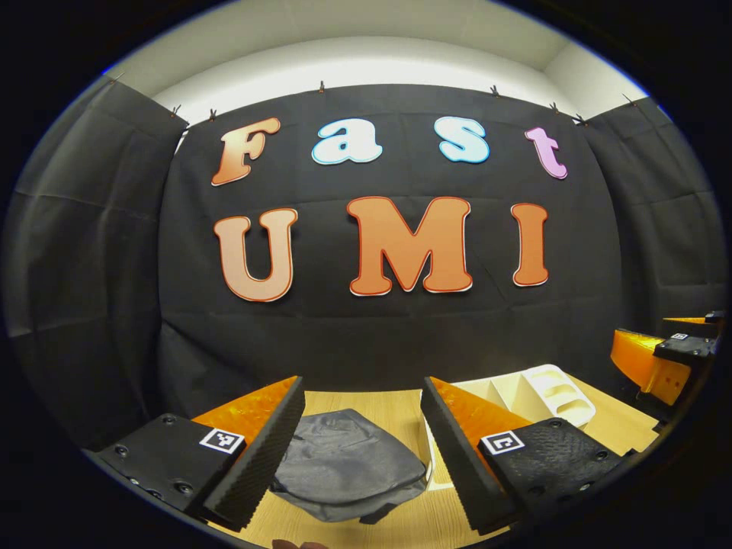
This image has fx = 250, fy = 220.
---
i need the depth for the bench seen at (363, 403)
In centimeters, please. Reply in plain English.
It's 67.5 centimetres away.
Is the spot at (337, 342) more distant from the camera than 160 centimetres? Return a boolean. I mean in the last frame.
False
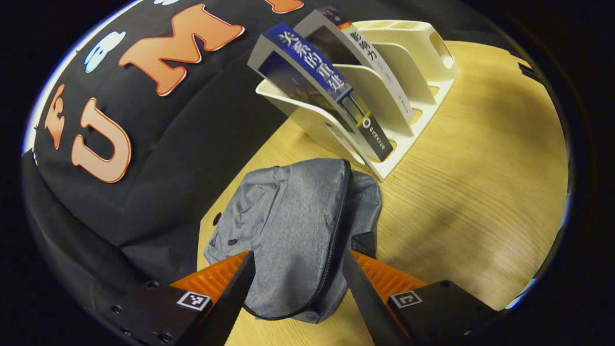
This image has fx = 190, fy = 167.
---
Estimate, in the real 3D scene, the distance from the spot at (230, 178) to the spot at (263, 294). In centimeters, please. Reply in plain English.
Just about 53.8 centimetres.
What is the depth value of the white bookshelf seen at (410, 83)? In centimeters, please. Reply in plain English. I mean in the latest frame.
Somewhere near 24.5 centimetres.
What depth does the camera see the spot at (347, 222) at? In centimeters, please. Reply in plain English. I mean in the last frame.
Close to 23.4 centimetres.
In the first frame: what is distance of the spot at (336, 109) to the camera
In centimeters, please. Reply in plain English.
I'd estimate 67.1 centimetres.
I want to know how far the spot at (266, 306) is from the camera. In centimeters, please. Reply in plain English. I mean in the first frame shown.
That's 72.9 centimetres.
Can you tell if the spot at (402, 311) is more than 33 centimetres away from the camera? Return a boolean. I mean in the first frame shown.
True
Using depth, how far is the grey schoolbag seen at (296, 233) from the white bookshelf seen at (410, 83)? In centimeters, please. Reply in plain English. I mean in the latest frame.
Around 33.5 centimetres.
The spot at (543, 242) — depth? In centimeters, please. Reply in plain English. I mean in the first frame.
Somewhere near 66.7 centimetres.
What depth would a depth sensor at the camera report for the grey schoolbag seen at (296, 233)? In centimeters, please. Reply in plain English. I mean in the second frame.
Maybe 24.7 centimetres.
